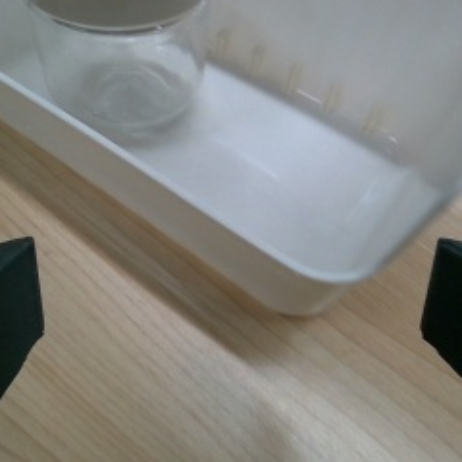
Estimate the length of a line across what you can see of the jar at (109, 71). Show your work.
Real size ≈ 7.4 cm
Opposite edges: (43, 71), (201, 71)
Size in the image = 201 - 43 = 158 px
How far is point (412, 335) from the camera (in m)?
0.171
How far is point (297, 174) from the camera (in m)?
0.212
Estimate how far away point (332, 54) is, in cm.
21.6
